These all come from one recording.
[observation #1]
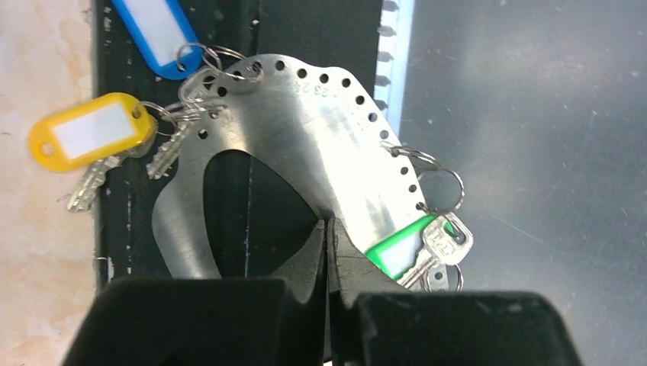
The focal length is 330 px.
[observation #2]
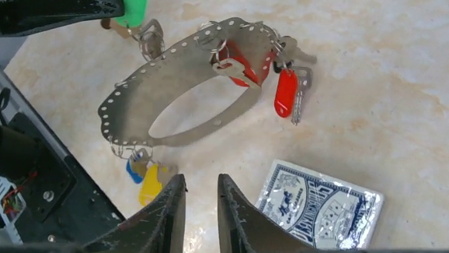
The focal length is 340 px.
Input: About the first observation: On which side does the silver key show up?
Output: left
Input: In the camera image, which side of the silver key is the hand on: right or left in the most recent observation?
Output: left
